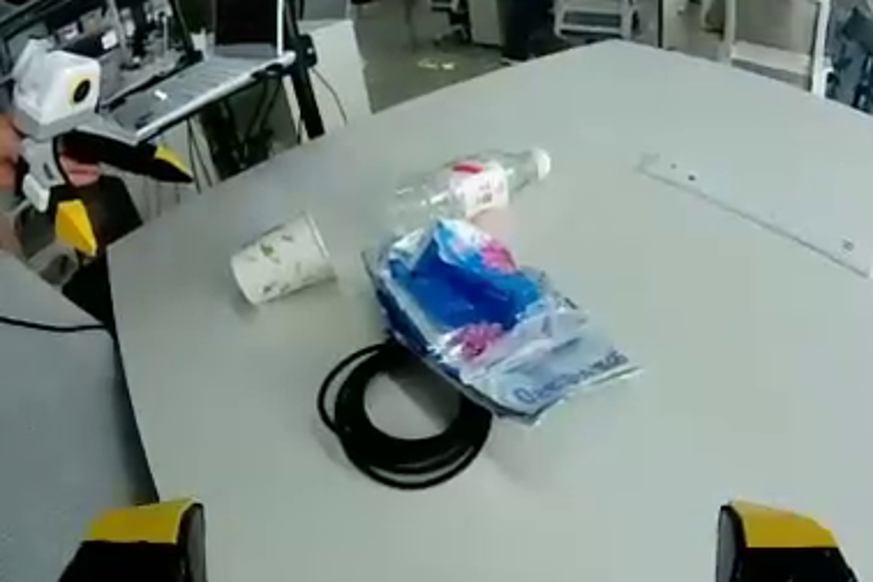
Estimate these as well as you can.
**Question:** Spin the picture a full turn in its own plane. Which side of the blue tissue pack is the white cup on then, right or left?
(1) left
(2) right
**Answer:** (1)

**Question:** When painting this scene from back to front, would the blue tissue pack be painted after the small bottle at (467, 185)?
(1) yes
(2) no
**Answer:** (1)

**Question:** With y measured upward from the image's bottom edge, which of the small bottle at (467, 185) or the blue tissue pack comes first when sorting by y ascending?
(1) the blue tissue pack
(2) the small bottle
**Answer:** (1)

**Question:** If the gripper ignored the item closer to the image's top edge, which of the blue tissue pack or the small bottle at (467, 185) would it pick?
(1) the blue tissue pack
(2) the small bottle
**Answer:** (1)

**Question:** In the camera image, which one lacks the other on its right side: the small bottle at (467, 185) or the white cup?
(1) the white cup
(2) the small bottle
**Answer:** (2)

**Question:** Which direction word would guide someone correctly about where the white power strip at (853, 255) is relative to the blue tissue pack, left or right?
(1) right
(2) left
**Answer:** (1)

